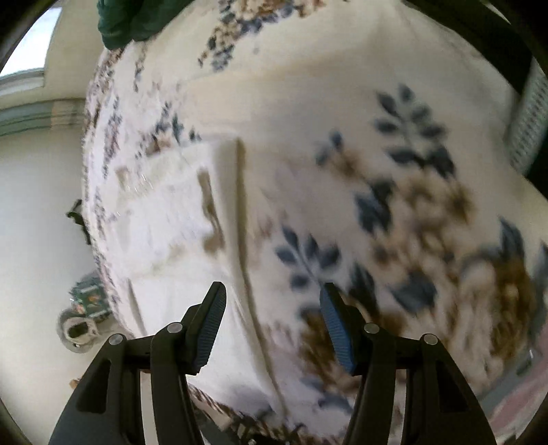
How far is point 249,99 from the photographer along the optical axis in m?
0.16

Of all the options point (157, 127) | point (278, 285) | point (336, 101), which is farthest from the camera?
point (157, 127)

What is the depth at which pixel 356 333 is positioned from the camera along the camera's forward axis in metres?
0.07

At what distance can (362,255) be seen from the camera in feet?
0.45

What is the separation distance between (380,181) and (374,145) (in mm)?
24

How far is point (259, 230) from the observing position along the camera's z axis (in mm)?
182

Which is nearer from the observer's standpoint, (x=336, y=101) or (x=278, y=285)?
(x=336, y=101)

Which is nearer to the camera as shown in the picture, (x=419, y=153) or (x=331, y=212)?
(x=419, y=153)

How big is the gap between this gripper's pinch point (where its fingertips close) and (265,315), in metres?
0.09

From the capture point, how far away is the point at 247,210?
186mm

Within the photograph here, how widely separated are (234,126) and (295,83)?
0.225 feet

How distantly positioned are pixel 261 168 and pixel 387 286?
13.3 cm

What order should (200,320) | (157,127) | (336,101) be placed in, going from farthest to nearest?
(157,127)
(336,101)
(200,320)

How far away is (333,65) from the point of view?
0.11 meters

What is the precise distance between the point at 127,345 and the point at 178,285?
240 millimetres

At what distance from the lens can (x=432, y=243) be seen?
0.11 meters

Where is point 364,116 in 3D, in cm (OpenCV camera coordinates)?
(6.1, -7.6, 11.4)

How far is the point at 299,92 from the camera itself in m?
0.13

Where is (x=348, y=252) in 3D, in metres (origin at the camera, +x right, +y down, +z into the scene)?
(0.055, 0.014, 0.142)

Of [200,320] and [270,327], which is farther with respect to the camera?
[270,327]

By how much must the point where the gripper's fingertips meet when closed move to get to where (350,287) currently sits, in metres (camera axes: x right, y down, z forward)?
(0.059, 0.006, 0.018)

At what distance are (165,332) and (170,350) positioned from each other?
0.01m

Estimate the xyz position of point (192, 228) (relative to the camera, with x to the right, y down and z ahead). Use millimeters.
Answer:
(-92, -4, 235)

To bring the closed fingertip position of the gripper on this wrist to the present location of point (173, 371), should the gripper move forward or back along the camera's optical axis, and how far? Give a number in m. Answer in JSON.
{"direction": "back", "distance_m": 0.079}

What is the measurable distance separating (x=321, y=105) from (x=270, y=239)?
4.50 inches

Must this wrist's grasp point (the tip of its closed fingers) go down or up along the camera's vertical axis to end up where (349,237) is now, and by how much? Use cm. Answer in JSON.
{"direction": "up", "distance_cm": 3.2}

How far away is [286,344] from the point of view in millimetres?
194
